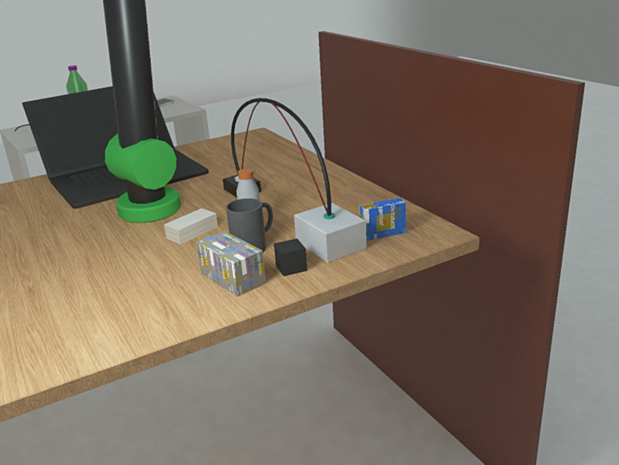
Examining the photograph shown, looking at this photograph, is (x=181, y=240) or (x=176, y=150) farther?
(x=176, y=150)

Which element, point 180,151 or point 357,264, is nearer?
point 357,264

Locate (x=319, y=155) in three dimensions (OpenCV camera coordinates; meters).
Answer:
(0.020, -0.147, 1.207)

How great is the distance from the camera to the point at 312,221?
1223 mm

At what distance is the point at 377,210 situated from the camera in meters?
1.251

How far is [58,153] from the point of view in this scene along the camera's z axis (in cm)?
171.4

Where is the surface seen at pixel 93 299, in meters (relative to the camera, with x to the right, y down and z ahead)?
(-0.386, 0.119, 1.130)

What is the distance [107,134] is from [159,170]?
47.2 centimetres

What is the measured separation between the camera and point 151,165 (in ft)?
4.527

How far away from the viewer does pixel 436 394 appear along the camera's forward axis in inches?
77.85

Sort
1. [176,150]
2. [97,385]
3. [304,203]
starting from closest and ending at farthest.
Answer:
[97,385] < [304,203] < [176,150]

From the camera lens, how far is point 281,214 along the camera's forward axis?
55.72 inches

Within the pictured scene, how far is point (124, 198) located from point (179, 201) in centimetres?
12.6

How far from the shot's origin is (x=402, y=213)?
1.271m

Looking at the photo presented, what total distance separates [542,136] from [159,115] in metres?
1.079

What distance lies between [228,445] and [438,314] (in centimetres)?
77.0

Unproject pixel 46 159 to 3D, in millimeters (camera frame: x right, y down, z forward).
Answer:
(-705, -196, 1696)

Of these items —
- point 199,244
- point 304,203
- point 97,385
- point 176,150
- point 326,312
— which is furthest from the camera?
point 326,312

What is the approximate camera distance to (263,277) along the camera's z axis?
44.67 inches

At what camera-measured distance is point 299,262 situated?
116.2cm

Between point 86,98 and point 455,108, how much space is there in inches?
39.88

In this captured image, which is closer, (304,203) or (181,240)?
(181,240)

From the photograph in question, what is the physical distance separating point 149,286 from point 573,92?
0.896 meters
